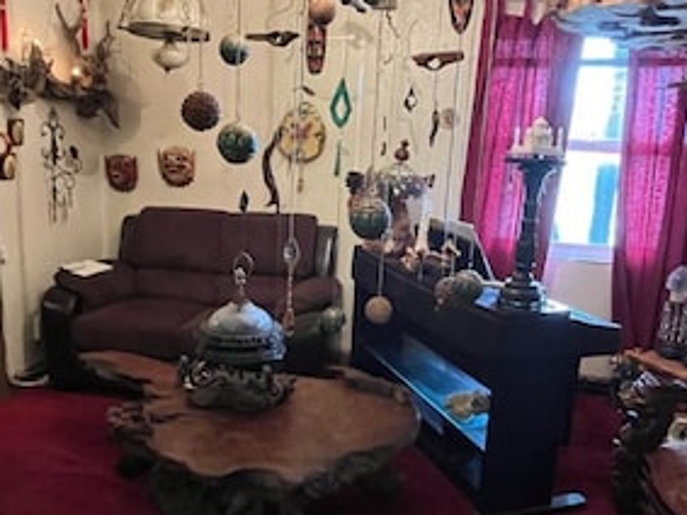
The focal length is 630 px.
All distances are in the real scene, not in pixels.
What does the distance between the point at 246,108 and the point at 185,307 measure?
1.34 m

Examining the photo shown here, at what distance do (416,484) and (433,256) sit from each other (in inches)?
41.9

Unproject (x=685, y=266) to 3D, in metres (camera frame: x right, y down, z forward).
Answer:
(1.92, 0.06, 3.55)

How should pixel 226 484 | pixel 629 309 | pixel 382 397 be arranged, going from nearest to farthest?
1. pixel 226 484
2. pixel 382 397
3. pixel 629 309

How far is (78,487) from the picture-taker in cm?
258

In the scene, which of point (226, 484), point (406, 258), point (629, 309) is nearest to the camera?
point (226, 484)

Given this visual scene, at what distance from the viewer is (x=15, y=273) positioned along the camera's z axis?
3.53 meters

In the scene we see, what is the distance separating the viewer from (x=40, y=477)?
2.63 metres

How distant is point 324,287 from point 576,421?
1614 mm

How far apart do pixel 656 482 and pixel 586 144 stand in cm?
231

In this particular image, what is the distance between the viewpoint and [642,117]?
358 cm

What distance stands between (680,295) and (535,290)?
130cm

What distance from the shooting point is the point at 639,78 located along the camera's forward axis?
11.7 ft

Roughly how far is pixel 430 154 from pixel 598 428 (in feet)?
6.03

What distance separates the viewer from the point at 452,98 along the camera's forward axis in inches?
151

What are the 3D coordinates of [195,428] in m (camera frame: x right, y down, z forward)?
(-0.53, 0.62, 2.23)

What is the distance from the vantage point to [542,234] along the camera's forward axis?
3.79m

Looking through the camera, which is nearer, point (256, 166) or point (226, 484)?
point (226, 484)

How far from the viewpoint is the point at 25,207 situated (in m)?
3.57

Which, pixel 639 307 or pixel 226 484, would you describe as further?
pixel 639 307

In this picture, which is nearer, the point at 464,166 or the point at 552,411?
the point at 552,411

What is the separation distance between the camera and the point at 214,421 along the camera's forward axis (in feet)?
7.55

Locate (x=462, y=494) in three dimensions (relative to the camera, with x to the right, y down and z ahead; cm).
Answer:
(51, 102, 267)
